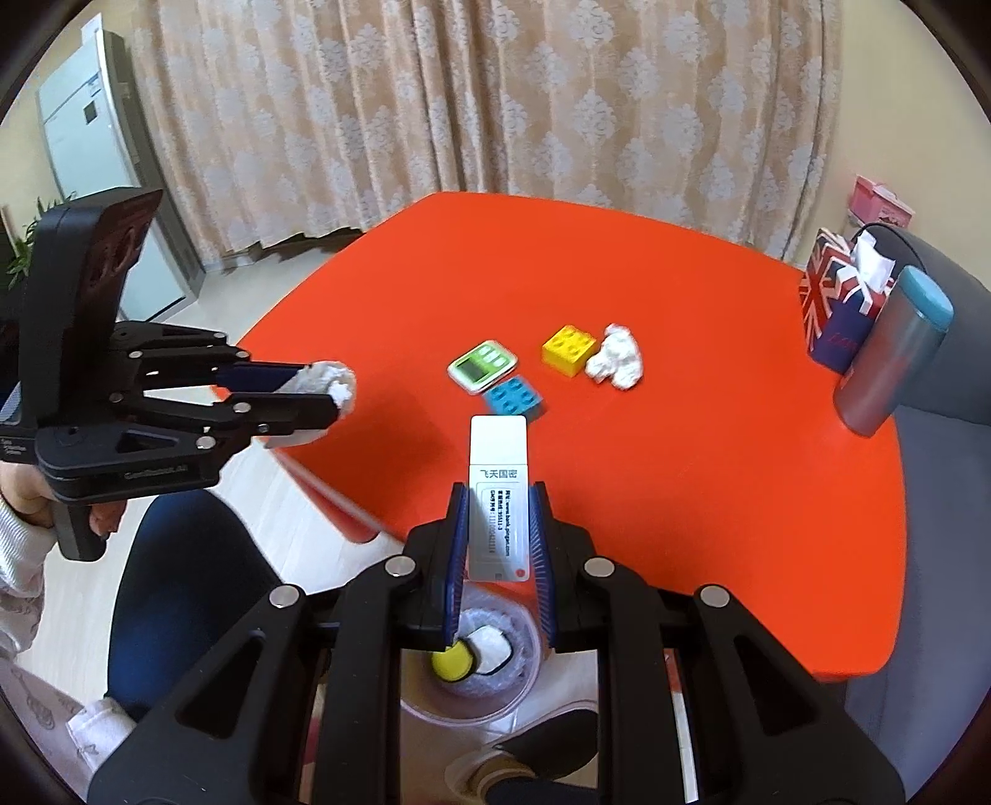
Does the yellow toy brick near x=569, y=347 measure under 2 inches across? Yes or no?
Yes.
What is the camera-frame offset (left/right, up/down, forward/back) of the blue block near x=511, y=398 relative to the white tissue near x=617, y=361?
Left by 3.3 inches, then down by 1.1 inches, then back by 0.3 inches.
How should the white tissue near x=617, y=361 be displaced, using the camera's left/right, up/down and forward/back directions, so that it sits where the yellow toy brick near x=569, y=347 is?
Left by 1.4 inches, then up by 0.5 inches, then forward by 0.7 inches.
